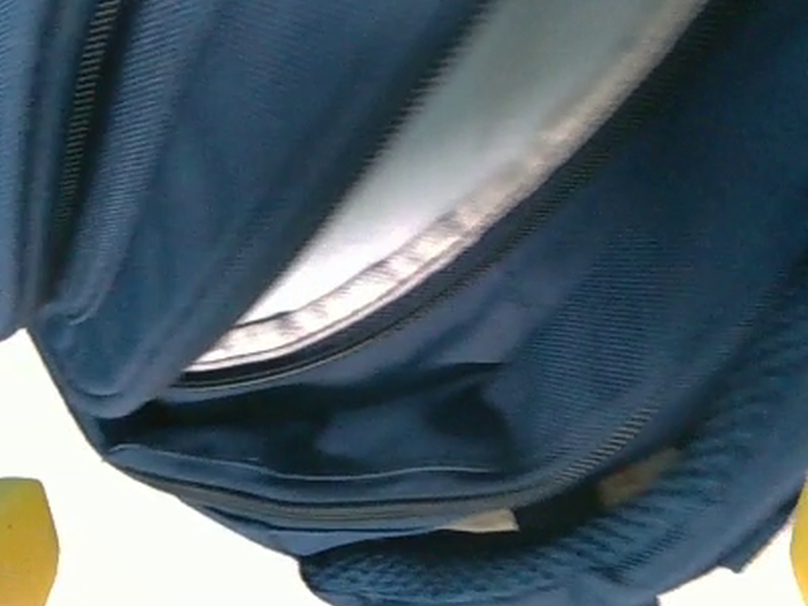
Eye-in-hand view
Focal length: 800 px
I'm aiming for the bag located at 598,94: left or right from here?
I'd say right.
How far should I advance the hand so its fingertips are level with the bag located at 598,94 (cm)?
That'd be 8.4 cm.
